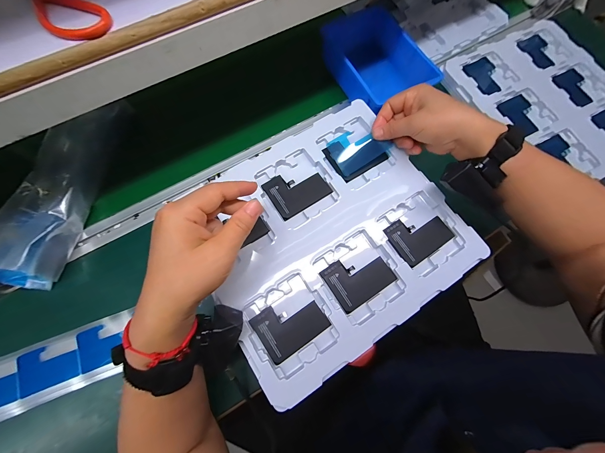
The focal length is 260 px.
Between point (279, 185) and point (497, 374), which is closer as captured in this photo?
point (497, 374)

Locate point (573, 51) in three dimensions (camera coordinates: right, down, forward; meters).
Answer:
(0.533, -0.344, 0.504)

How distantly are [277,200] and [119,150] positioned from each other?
331mm

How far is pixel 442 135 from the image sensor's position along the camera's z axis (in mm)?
300

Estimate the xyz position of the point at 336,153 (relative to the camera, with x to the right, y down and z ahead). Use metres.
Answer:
(0.049, -0.105, 0.367)

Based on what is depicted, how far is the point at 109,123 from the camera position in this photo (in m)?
0.43

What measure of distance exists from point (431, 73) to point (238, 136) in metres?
0.44

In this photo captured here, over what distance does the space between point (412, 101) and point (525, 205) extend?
0.19 meters

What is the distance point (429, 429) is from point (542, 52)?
27.62 inches

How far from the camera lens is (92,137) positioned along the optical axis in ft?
1.35

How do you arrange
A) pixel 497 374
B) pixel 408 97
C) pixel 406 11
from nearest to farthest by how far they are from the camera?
pixel 497 374 < pixel 408 97 < pixel 406 11

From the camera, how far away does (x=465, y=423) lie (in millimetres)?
241

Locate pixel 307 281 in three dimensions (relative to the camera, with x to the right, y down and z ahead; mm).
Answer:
(6, 67, 307)

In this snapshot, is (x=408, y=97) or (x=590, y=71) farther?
(x=590, y=71)

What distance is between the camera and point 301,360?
0.942 ft

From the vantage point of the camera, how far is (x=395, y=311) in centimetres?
30.0

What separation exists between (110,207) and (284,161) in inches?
12.90

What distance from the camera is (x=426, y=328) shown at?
469mm

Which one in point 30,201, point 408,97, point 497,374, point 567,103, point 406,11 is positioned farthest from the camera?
point 406,11

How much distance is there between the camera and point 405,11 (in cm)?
54.8

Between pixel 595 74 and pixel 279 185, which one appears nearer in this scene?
pixel 279 185

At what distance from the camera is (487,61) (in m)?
0.50

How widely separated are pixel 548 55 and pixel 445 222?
480 mm
